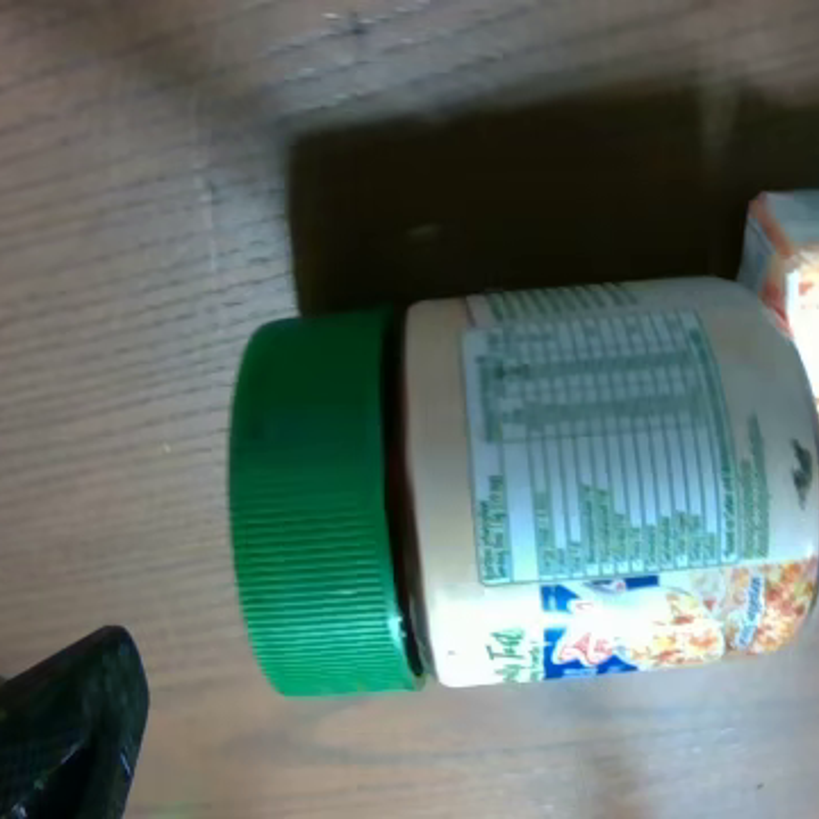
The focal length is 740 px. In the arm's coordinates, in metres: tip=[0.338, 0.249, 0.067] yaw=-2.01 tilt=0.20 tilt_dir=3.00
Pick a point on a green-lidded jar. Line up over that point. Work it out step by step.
Green-lidded jar: pixel (531, 467)
Spot straight below the gripper: (491, 617)
Error right in the picture ≈ 0.005 m
Error up in the picture ≈ 0.019 m
Picture right, in the arm's axes = (cos(yaw), sin(yaw)) = (cos(-2.01), sin(-2.01)) = (-0.425, -0.905)
Picture up, in the arm's axes = (-sin(yaw), cos(yaw)) = (0.905, -0.425)
Move = error right × picture right + error up × picture up = 0.005 × (-0.425, -0.905) + 0.019 × (0.905, -0.425) = (0.015, -0.013) m
Goal = tip + move = (0.338, 0.249) + (0.015, -0.013) = (0.353, 0.236) m
Distance to move = √(0.015² + (-0.013)²) = 0.01985 m
Lined up to begin with (within 0.02 m)? 0.01985 < 0.02, so yes
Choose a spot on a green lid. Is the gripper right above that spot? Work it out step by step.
Green lid: pixel (308, 444)
Spot straight below the gripper: (491, 617)
Error right in the picture ≈ -0.025 m
Error up in the picture ≈ 0.019 m
Picture right, in the arm's axes = (cos(yaw), sin(yaw)) = (cos(-2.01), sin(-2.01)) = (-0.425, -0.905)
Picture up, in the arm's axes = (-sin(yaw), cos(yaw)) = (0.905, -0.425)
Move = error right × picture right + error up × picture up = -0.025 × (-0.425, -0.905) + 0.019 × (0.905, -0.425) = (0.028, 0.015) m
Goal = tip + move = (0.338, 0.249) + (0.028, 0.015) = (0.366, 0.264) m
Distance to move = √(0.028² + 0.015²) = 0.032 m
Lined up (within 0.02 m)? 0.032 ≥ 0.02, so no
